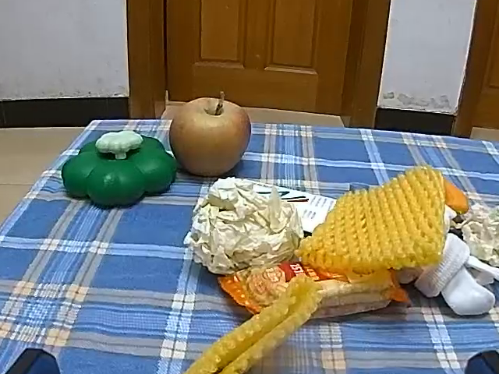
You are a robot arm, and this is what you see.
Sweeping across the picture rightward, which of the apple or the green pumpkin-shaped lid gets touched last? the apple
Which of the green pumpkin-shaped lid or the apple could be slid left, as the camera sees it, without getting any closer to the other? the green pumpkin-shaped lid
